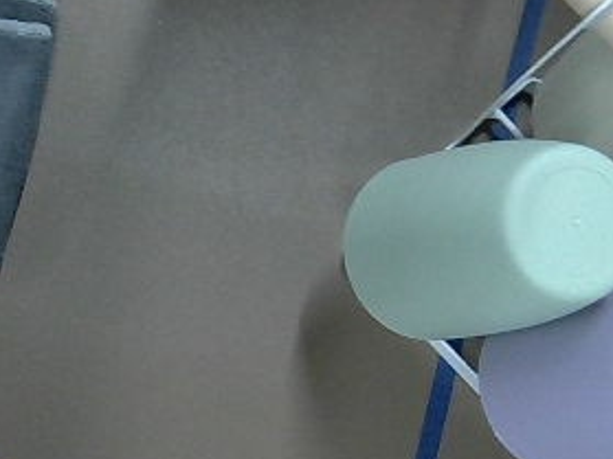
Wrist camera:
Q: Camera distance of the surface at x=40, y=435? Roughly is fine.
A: 0.45 m
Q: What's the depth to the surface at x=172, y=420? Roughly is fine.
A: 0.46 m
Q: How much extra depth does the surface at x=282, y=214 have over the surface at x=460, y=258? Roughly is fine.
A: 0.13 m
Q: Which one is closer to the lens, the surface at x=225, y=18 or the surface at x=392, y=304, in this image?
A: the surface at x=392, y=304
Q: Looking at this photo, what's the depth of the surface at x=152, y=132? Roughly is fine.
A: 0.49 m
